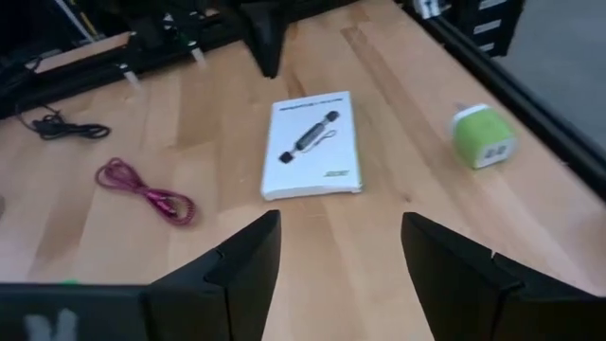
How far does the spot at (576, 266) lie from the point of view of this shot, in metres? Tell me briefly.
Roughly 0.193 m.

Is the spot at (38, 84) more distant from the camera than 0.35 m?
Yep

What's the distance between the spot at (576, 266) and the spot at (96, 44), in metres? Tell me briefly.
approx 0.750 m

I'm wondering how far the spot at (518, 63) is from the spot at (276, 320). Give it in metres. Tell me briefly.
Around 1.667 m.

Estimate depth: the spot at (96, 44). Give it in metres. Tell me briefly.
About 0.575 m from the camera.

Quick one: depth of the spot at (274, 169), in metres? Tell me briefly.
The depth is 0.277 m.

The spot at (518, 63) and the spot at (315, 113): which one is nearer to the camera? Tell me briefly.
Pretty sure it's the spot at (315, 113).

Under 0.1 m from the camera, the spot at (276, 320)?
Nope

